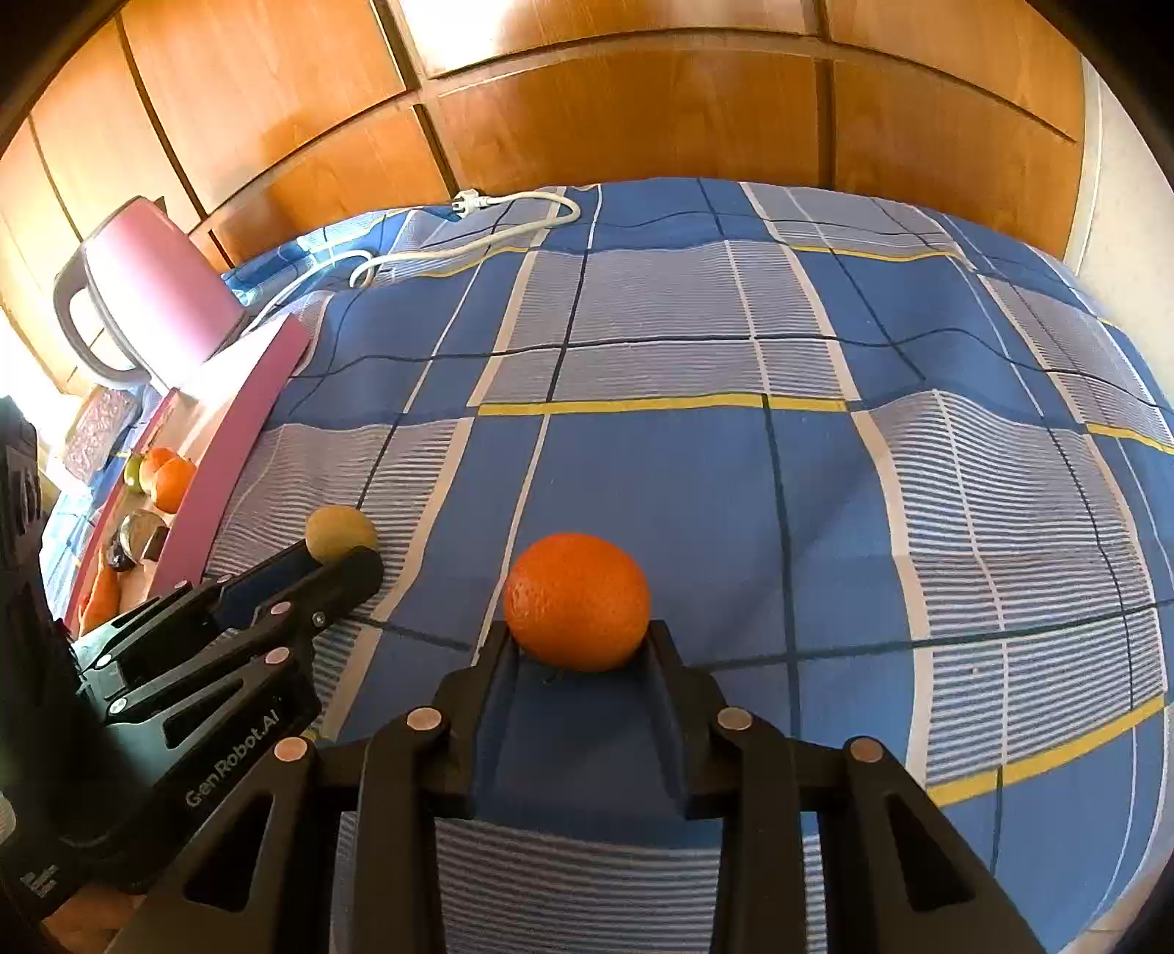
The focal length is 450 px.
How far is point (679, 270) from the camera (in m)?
0.238
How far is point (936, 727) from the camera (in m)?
0.086
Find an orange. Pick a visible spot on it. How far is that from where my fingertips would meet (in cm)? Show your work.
Where the fingertips would meet: pixel (581, 636), depth ≈ 12.9 cm
Orange: pixel (577, 594), depth ≈ 10.5 cm
Forward = object depth - fingertip depth = 10.5 - 12.9 = -2.4 cm
Right of the fingertips ≈ -0.1 cm
Down from the fingertips ≈ -1.7 cm
Straight-line distance = sqrt(forward^2 + right^2 + down^2) = sqrt((-2.4)^2 + (-0.1)^2 + (-1.7)^2) = 2.9 cm
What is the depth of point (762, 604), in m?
0.122
